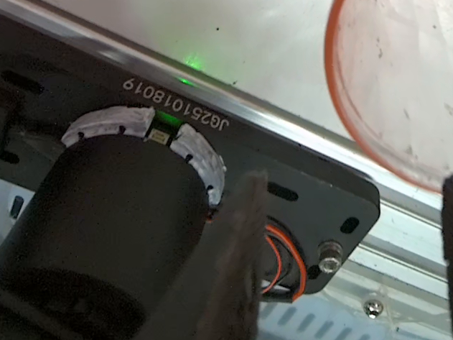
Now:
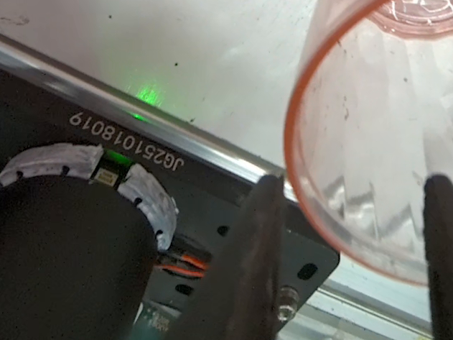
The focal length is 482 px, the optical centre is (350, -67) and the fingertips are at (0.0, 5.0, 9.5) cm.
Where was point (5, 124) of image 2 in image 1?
[65, 92]
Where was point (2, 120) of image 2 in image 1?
[62, 87]
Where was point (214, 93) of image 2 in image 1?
[253, 55]
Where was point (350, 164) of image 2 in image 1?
[386, 97]
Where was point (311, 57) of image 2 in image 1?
out of view
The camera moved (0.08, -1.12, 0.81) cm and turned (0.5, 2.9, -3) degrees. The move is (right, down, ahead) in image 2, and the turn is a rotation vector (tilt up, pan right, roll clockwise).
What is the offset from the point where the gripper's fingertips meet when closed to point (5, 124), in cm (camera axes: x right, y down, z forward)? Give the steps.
In image 1: (65, 92)
Lens distortion: small
With the camera's turn undone = (65, 92) rotated by (-0.5, -2.9, 3) degrees = (22, 86)
Parallax in y = 86 - 124 = -38 px
Pixels from centre = 86 - (-67) = 153 px
Depth = (focal length * move down - pixels from centre * move ahead) / parallax = (482 * (-1.12) - 153 * 0.81) / (-38) = (-539.84 - 123.93) / (-38) = -663.77 / (-38) = 17.5 cm
Right of the camera: about -12.6 cm
Down from the camera: about 6.5 cm
From the fingertips = (right, down, depth) - fingertips = (-12.6, 6.5, 17.5) - (0.0, 5.0, 9.5) = (-12.6, 1.5, 8.0) cm
Would closing now pinch that exact spot? no
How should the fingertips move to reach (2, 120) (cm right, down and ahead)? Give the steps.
In image 1: (62, 87)
Lens distortion: small
With the camera's turn undone = (62, 87) rotated by (-0.5, -2.9, 3) degrees = (19, 80)
Parallax in y = 80 - 120 = -40 px
Pixels from centre = 80 - (-67) = 147 px
Depth = (focal length * move down - pixels from centre * move ahead) / parallax = (482 * (-1.12) - 147 * 0.81) / (-40) = (-539.84 - 119.07) / (-40) = -658.91 / (-40) = 16.5 cm
Right of the camera: about -11.9 cm
Down from the camera: about 6.0 cm
From the fingertips = (right, down, depth) - fingertips = (-11.9, 6.0, 16.5) - (0.0, 5.0, 9.5) = (-11.9, 1.0, 7.0) cm
Would closing now pinch that exact spot? no
